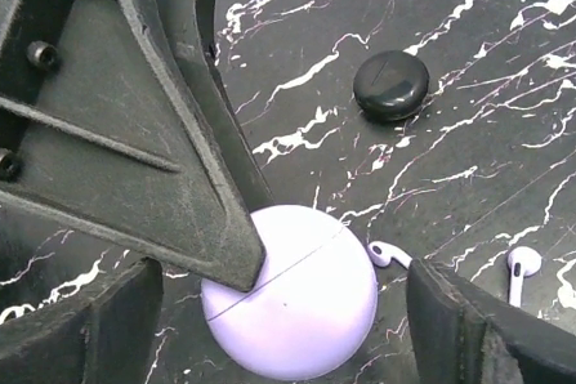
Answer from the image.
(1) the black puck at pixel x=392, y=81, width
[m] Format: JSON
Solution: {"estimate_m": 0.048}
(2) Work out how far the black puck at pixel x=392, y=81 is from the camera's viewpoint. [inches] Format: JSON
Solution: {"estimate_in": 12.7}
